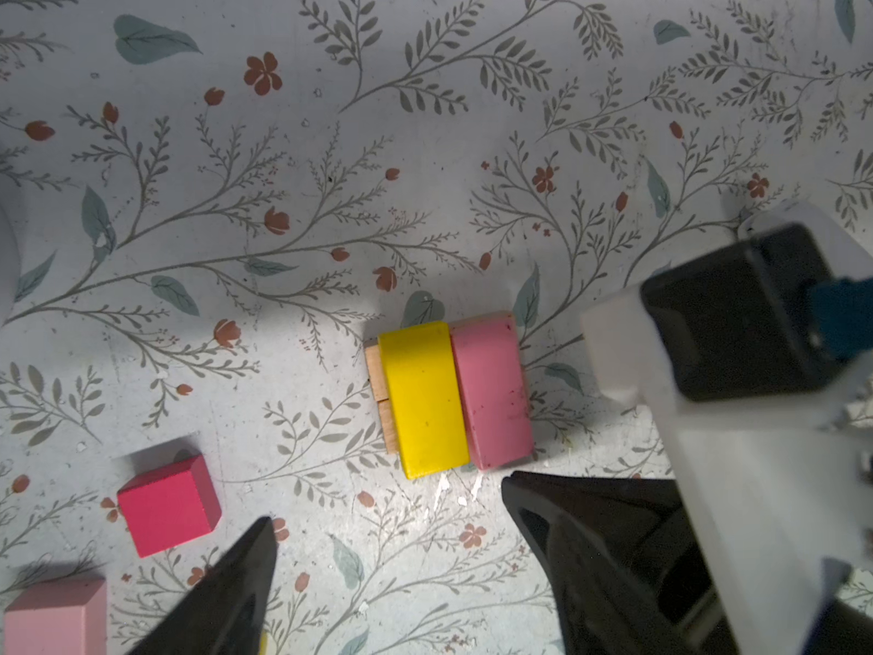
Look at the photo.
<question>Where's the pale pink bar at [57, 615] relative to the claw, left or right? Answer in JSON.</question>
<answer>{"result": "left"}</answer>
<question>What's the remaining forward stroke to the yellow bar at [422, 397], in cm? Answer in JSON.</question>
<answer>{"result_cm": 6.9}</answer>
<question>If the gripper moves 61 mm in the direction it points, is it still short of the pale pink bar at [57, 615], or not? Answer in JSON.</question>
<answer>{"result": false}</answer>
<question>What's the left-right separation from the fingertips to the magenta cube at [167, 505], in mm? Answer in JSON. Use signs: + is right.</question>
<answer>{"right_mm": -103}</answer>
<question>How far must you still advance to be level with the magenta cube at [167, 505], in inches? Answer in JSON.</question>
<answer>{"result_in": 1.9}</answer>
